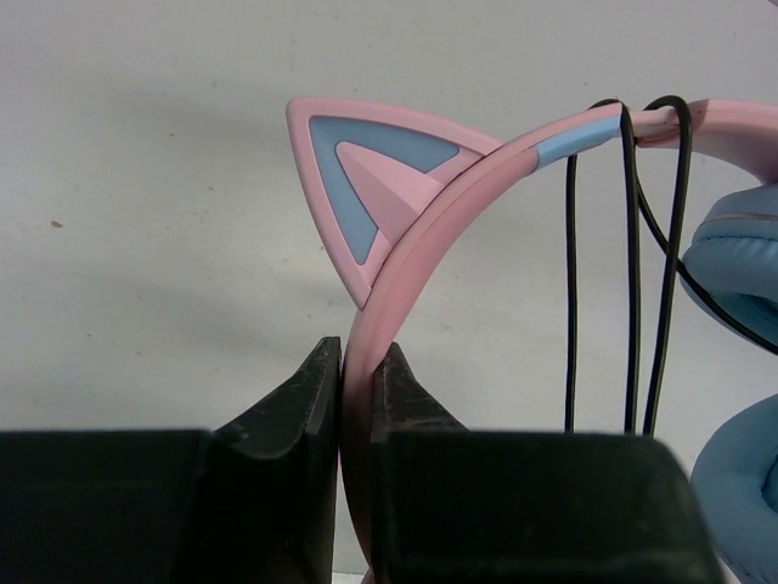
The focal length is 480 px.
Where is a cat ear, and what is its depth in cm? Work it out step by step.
Location: (373, 161)
Edges: (289, 105), (418, 215)
Size in the image = √((418 - 289)² + (215 - 105)²) = 170 px
Real size ≈ 4.2 cm
Depth = focal length × real size / size in the image = 480 × 4.2 / 170 = 11.9 cm
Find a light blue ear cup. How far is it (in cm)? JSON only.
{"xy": [731, 258], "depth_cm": 13.8}
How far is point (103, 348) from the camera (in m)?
0.33
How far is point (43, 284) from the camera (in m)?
0.32
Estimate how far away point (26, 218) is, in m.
0.32
